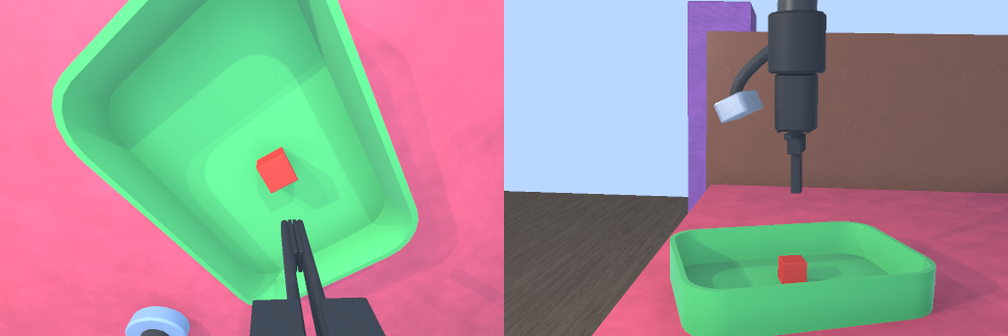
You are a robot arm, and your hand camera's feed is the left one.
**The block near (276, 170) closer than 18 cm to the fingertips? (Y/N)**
Y.

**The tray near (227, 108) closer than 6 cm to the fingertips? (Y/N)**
N.

